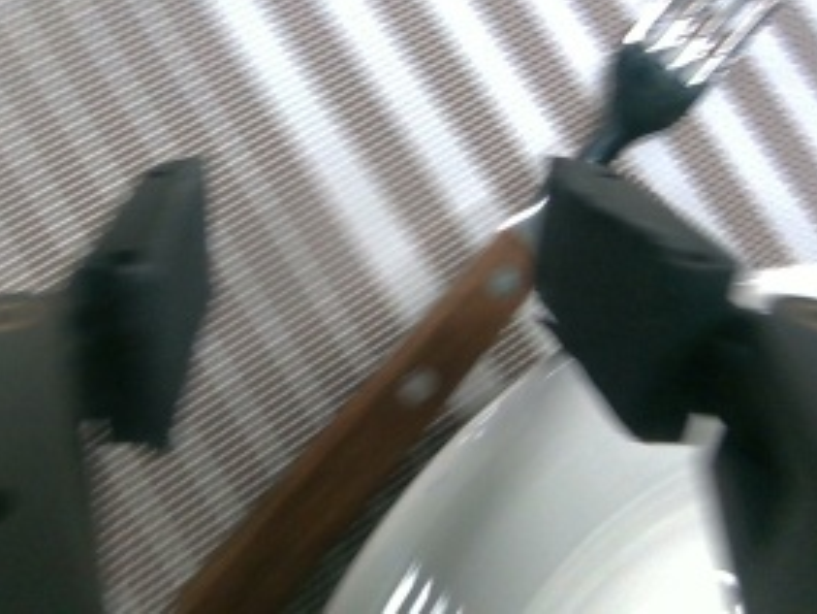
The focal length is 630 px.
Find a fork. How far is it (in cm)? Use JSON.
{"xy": [696, 27], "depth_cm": 15.7}
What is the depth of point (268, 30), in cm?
14.3
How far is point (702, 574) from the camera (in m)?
0.124
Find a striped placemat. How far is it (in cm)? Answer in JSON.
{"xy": [361, 56], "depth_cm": 14.5}
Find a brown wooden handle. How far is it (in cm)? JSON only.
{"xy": [260, 565], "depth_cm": 12.1}
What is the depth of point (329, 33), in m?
0.145
